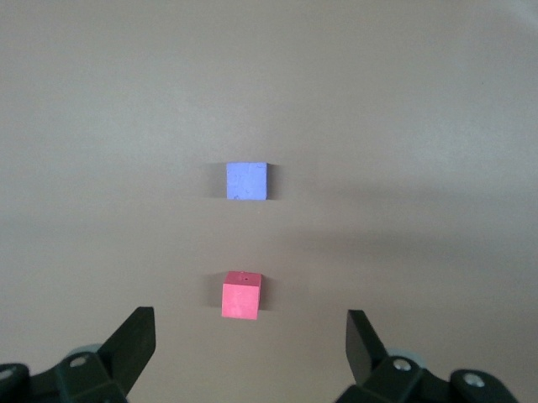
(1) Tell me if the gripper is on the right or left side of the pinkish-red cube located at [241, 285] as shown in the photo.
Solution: Right
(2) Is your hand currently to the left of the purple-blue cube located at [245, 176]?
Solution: No
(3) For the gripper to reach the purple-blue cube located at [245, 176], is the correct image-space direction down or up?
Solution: Up
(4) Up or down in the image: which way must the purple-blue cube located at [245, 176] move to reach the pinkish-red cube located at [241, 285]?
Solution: Down
